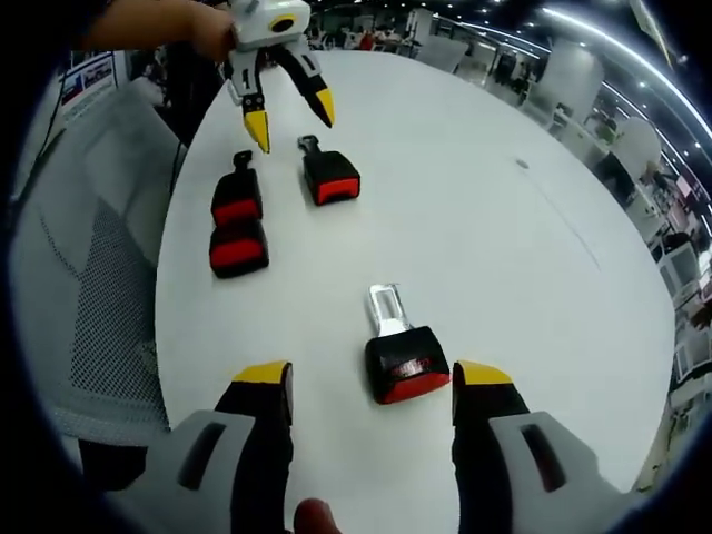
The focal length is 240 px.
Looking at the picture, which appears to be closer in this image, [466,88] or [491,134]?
[491,134]

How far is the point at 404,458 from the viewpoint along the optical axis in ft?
0.411

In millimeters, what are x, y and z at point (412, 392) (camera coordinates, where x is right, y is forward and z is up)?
(33, 142, -84)

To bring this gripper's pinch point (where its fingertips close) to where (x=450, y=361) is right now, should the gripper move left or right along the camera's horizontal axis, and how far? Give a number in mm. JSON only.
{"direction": "right", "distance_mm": 66}

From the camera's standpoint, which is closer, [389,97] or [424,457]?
[424,457]

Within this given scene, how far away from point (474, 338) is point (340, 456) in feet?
0.475

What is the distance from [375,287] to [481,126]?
0.554 metres

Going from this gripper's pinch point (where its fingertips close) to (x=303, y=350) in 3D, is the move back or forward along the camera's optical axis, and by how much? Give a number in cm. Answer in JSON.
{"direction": "forward", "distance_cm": 3.9}

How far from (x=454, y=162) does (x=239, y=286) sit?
359 millimetres

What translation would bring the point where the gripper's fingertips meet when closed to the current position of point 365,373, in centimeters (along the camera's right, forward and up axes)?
(-0.3, 3.5, -1.5)

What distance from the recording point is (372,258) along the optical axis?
21.9 cm

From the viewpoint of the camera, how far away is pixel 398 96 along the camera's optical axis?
48.7 centimetres

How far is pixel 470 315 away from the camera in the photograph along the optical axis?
0.647 feet

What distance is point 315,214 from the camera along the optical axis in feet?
0.796

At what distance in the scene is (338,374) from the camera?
0.158 m

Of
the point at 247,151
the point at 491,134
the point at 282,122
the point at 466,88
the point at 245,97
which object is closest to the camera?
the point at 245,97

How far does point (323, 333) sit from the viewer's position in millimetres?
175

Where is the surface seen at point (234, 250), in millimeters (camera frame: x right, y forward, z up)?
(-106, 173, 14)

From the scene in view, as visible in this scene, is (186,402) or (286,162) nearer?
(186,402)

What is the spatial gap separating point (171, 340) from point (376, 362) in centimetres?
17.4

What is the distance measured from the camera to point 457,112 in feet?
1.620

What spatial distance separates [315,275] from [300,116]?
35.5 centimetres

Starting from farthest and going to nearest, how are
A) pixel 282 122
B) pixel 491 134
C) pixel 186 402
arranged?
pixel 491 134, pixel 282 122, pixel 186 402

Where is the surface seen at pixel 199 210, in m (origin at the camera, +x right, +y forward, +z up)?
(-0.198, 0.230, 0.069)

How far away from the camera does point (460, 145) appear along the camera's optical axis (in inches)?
15.22

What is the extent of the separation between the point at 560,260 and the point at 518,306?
0.496 ft

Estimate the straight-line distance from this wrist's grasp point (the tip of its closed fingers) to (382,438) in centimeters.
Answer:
6.0
